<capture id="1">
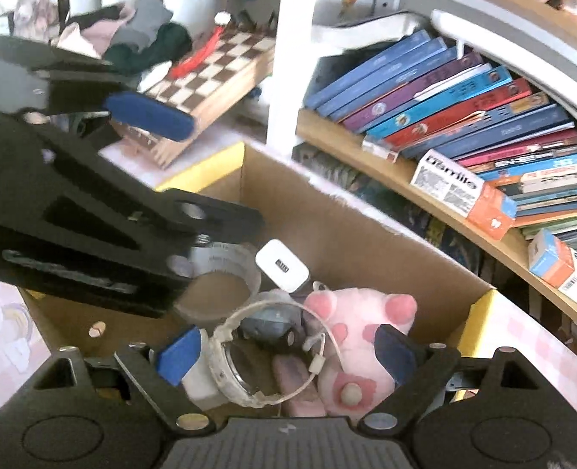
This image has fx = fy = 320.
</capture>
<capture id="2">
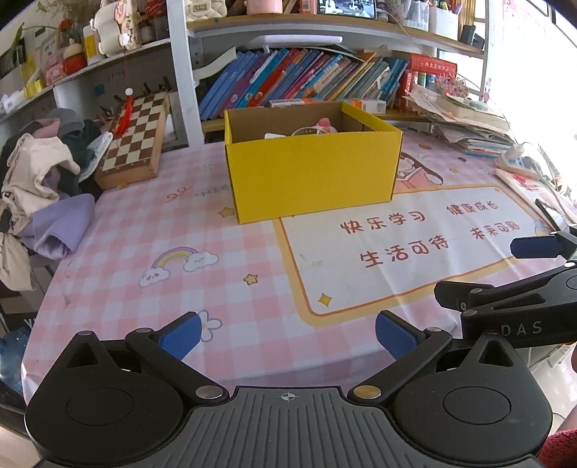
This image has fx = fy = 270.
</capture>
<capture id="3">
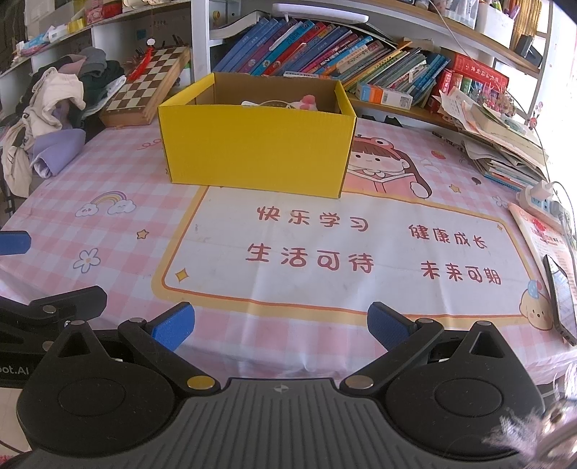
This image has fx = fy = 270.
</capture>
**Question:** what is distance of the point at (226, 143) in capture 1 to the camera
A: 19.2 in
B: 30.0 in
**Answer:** A

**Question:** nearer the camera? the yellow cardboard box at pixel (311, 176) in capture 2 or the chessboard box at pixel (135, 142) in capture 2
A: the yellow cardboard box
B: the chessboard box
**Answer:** A

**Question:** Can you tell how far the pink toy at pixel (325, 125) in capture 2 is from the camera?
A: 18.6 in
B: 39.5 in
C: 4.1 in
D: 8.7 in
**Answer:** A

